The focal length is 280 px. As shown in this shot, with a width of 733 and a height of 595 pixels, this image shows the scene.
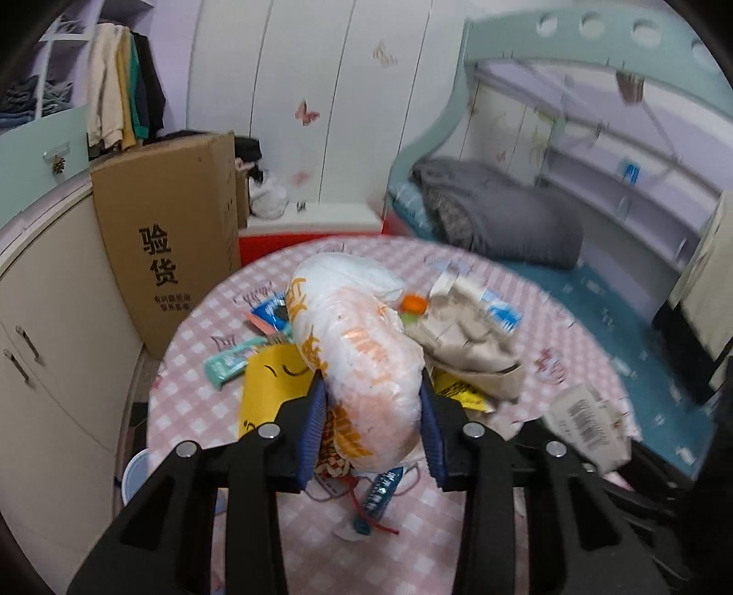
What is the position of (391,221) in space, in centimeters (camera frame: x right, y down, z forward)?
(11.9, -45.4, 147.1)

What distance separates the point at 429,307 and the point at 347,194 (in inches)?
51.56

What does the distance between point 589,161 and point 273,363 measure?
2.035 metres

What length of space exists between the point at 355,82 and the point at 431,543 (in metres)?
1.569

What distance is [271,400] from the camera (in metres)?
0.169

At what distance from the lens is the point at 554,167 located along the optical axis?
1507 millimetres

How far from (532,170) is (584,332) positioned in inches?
70.74

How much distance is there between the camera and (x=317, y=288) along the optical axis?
0.133 metres

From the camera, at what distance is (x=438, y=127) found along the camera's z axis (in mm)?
1300

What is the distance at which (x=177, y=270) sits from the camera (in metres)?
0.747

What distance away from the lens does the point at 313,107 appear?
110.8cm

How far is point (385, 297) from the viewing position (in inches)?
5.87

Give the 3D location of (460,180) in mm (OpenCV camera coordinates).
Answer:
(432, -591, 1186)

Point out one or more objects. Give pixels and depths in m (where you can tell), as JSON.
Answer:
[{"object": "folded grey quilt", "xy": [500, 220], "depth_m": 1.017}, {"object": "green wrapper", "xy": [232, 362], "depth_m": 0.218}, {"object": "crumpled brown paper bag", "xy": [472, 348], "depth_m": 0.181}, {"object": "orange cap", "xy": [413, 303], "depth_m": 0.322}, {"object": "cream cupboard", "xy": [55, 348]}, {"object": "blue strip wrapper", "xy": [383, 492], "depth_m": 0.153}]

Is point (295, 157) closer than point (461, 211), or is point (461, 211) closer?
point (461, 211)

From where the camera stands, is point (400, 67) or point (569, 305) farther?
point (400, 67)

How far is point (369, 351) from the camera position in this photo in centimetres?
10.8

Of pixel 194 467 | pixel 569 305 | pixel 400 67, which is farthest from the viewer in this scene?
pixel 400 67
